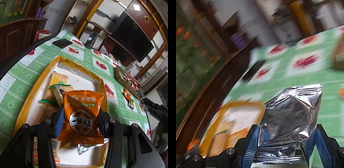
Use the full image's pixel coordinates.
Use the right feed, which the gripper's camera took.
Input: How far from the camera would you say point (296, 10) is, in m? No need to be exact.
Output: about 1.24 m
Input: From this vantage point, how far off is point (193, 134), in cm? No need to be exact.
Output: about 97 cm
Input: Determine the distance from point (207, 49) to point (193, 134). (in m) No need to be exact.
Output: about 0.97 m
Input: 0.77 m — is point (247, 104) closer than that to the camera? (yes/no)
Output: yes
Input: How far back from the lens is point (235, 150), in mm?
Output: about 79 mm
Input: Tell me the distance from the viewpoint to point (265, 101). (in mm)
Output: about 369 mm
